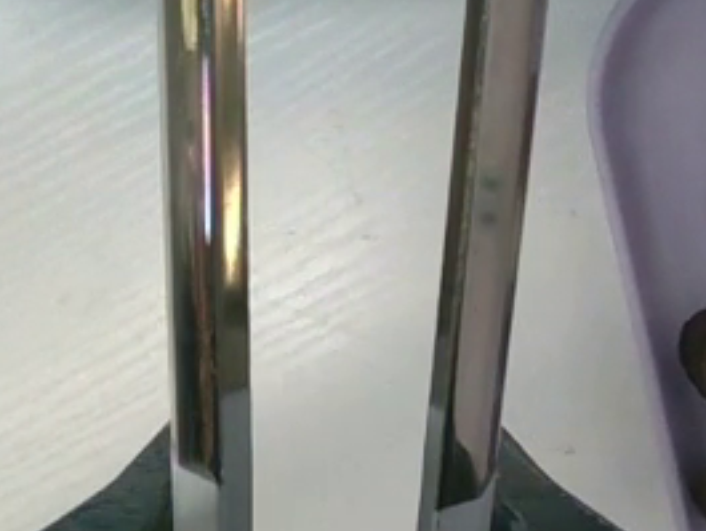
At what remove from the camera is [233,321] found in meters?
0.09

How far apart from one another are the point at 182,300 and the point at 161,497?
0.077 feet

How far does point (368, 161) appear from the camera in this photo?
10.22 inches

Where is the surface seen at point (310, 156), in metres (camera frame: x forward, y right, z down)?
(0.261, -0.010, -0.025)

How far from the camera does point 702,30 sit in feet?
0.78

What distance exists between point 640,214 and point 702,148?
1.9 centimetres

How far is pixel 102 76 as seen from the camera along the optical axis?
264 millimetres

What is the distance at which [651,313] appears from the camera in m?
0.26

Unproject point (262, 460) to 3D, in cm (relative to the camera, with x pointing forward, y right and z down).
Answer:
(28.1, -2.2, 4.8)

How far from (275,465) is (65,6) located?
0.12 m

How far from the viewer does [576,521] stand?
0.322 feet

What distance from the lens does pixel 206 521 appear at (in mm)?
92

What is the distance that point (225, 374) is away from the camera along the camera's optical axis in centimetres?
9.0

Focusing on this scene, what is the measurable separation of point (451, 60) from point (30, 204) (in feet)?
0.34

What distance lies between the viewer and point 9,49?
26.6cm

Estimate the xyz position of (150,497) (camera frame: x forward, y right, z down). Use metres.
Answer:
(0.103, -0.018, 0.021)

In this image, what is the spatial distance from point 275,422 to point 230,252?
195 mm
